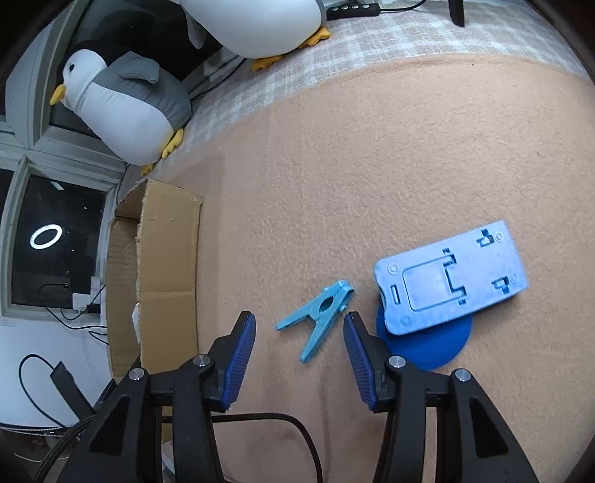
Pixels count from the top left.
Roughly how much farther back than the blue phone stand located at (446, 284) is the light-blue clothespin located at (320, 320), in mm? Just the number. 38
What is the distance between the camera and point (437, 350), in mm? Just the number. 89
What's the camera depth reading for the bench located at (372, 167), in mm? Just the number. 130
